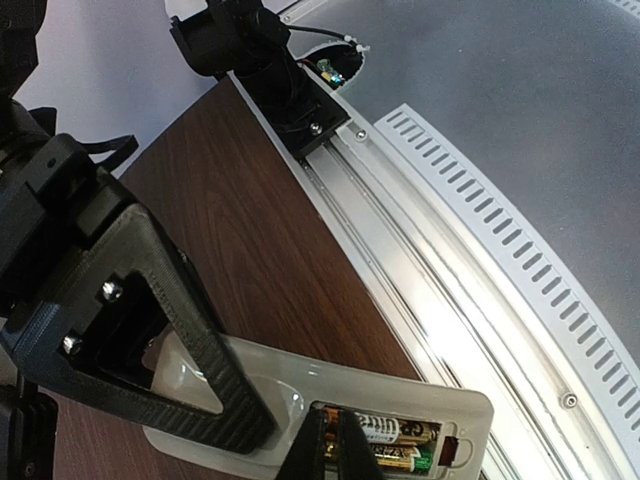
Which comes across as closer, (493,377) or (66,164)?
(66,164)

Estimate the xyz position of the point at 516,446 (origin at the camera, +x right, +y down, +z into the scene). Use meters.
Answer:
(0.124, 0.129, 0.172)

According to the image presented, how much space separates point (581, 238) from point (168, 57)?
550 millimetres

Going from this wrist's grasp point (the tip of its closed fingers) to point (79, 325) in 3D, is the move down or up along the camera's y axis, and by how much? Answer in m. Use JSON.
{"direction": "up", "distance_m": 0.031}

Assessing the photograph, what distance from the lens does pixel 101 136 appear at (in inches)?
17.39

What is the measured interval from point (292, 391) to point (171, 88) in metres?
0.51

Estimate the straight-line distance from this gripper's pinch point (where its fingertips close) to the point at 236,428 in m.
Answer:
0.03

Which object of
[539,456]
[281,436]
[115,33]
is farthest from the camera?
[115,33]

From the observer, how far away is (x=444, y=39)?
30.6cm

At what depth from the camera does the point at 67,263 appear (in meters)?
0.08

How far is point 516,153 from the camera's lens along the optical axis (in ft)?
0.78

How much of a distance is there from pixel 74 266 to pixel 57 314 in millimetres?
15

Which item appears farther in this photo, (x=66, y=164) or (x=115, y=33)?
(x=115, y=33)

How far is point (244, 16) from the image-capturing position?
0.777 ft

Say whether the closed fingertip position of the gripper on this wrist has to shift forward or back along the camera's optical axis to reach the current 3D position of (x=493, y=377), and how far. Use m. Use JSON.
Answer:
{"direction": "forward", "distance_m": 0.102}

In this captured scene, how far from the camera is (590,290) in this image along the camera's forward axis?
18.4 cm

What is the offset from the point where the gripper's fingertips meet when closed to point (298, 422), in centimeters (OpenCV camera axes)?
(-1.0, 0.1, 0.3)

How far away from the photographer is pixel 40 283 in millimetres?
78

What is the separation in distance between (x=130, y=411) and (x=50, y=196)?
0.07m

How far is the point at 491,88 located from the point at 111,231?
31.7cm

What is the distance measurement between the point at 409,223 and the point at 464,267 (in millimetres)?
56

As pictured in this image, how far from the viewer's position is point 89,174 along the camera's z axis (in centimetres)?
8.3

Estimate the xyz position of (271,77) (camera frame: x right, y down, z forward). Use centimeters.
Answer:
(-5.8, -17.5, 30.8)

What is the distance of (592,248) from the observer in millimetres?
191

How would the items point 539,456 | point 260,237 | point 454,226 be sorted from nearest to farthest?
point 539,456, point 454,226, point 260,237

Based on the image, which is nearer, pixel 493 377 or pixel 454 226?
pixel 493 377

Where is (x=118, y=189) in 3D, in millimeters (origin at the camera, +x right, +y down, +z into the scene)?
(-64, -19, 89)
